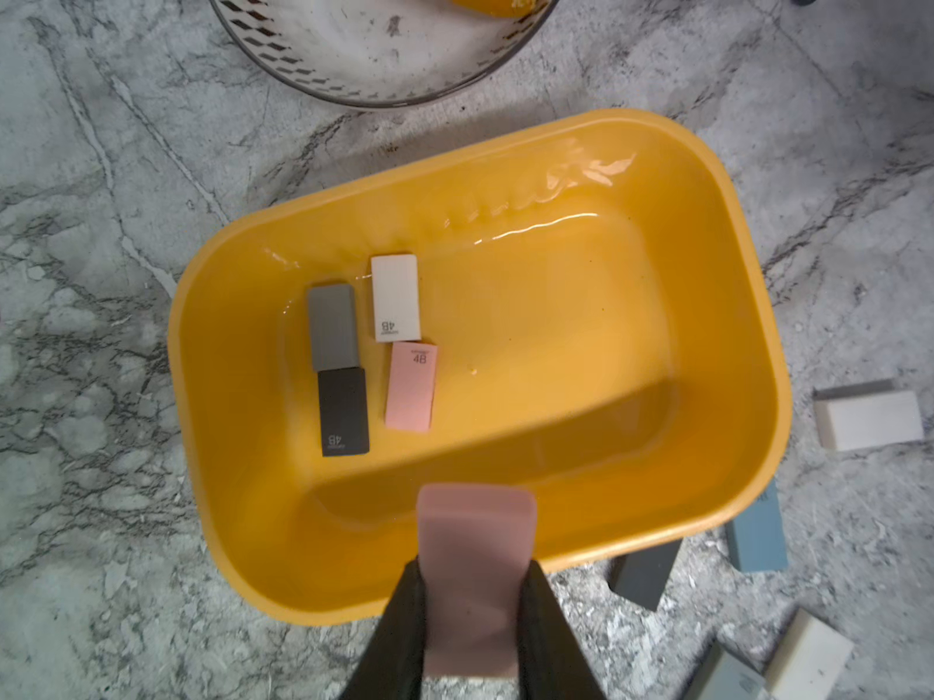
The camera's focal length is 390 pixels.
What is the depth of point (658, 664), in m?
0.210
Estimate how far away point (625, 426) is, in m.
0.211
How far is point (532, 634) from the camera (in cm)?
7.0
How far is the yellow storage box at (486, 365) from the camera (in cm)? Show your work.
Actual span ≈ 23.9 cm
Endpoints: (186, 448), (765, 290)
Apparent span = sqrt((765 - 186)^2 + (448 - 290)^2) = 600 px
Distance = focal length * actual span / apparent span = 390 * 23.9 / 600 = 15.5 cm
